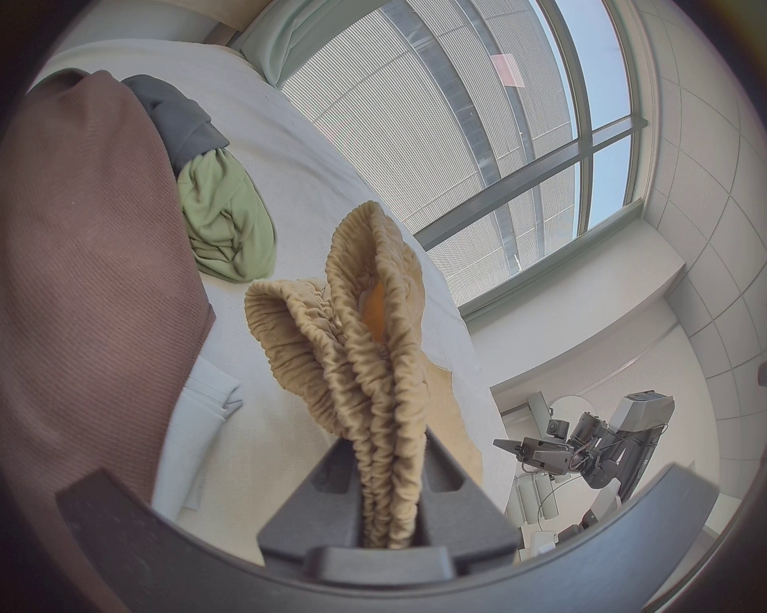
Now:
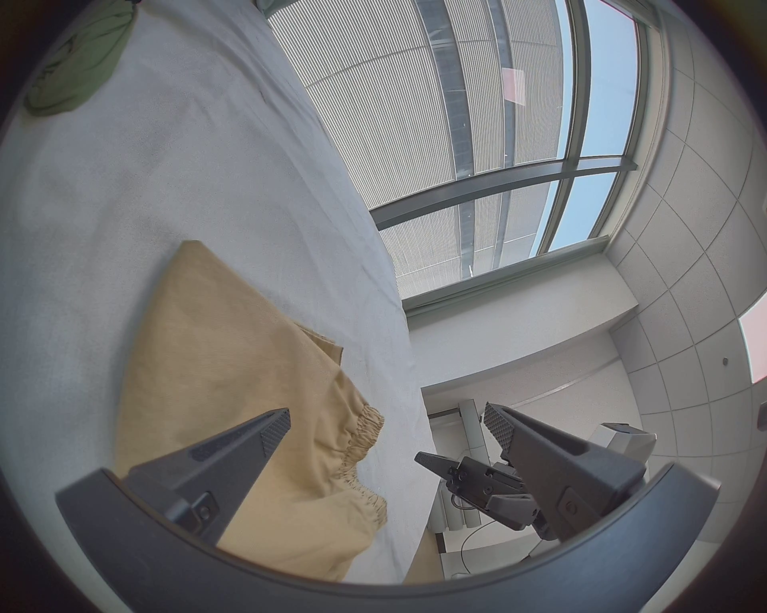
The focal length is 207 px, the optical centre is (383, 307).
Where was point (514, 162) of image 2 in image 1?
[534, 155]
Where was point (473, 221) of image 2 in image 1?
[509, 221]
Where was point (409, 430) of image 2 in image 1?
[487, 422]
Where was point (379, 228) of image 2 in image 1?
[426, 249]
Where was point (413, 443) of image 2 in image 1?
[491, 432]
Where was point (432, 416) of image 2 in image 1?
[504, 413]
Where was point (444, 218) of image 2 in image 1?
[482, 225]
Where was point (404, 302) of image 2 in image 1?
[461, 309]
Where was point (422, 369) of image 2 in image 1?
[488, 369]
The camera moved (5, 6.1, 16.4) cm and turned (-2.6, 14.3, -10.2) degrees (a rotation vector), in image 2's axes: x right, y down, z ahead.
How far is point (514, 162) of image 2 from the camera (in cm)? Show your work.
Same point in image 1: (534, 155)
Lens distortion: too large to triangulate
Depth ≈ 113.9 cm
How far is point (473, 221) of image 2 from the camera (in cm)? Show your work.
Same point in image 1: (509, 221)
Lens distortion: too large to triangulate
Depth ≈ 147.6 cm
